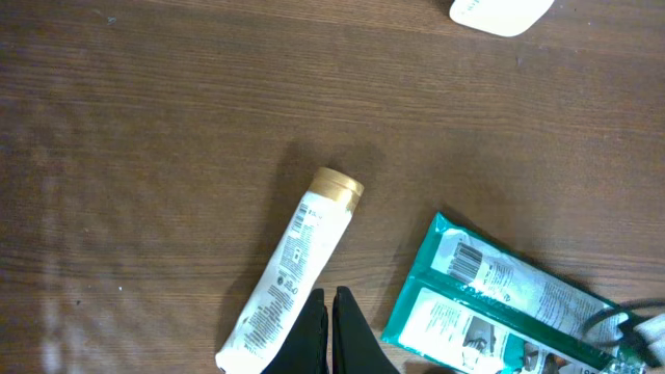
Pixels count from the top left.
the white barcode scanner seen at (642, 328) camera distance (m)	0.31
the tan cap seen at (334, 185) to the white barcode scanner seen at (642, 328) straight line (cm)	32
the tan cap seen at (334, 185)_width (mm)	24
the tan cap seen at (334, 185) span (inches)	2
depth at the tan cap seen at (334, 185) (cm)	30
